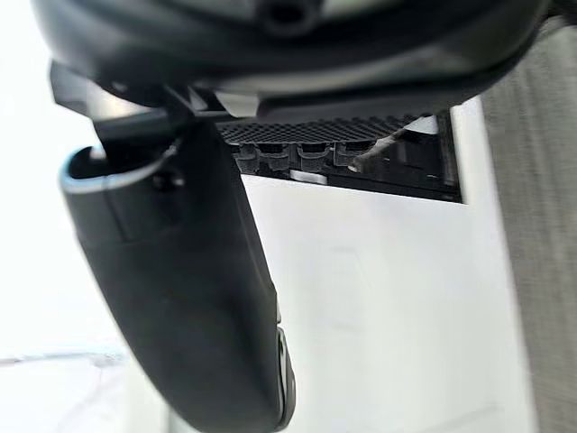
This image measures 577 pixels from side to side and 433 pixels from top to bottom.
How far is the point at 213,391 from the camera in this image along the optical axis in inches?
2.63

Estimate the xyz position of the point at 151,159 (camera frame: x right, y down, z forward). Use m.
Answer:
(-0.028, -0.012, 0.054)

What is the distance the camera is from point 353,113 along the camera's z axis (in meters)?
0.061

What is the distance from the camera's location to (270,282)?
7.8 cm

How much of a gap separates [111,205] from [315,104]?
0.140 feet

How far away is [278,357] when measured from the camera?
78mm

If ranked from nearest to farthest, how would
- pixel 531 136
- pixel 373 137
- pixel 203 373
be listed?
pixel 203 373, pixel 373 137, pixel 531 136

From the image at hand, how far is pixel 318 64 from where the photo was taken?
0.157ft

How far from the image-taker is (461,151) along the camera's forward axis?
2.239 feet

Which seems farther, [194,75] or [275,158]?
[275,158]

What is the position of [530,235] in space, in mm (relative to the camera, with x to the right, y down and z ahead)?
(545, 37, 617)

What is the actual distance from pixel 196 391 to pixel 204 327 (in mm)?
20

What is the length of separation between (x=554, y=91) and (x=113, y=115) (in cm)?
88.3

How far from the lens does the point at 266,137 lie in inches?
3.26

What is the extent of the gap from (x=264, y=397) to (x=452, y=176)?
27.91 inches

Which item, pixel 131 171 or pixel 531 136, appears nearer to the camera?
pixel 131 171

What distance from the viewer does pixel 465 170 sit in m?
0.672

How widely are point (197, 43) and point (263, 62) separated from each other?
0.011 meters

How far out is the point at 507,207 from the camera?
667 millimetres

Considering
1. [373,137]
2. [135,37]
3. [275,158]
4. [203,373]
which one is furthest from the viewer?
[275,158]

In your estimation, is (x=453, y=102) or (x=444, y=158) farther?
(x=444, y=158)

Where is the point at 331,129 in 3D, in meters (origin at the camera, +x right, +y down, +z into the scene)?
(0.011, -0.026, 0.078)
